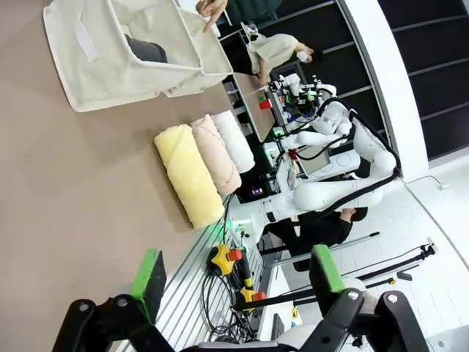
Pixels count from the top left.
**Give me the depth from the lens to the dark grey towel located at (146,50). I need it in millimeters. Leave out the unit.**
455

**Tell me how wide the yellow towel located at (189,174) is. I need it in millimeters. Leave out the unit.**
82

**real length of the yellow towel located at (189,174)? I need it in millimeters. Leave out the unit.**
211

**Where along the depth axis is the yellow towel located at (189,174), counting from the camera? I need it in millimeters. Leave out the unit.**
520

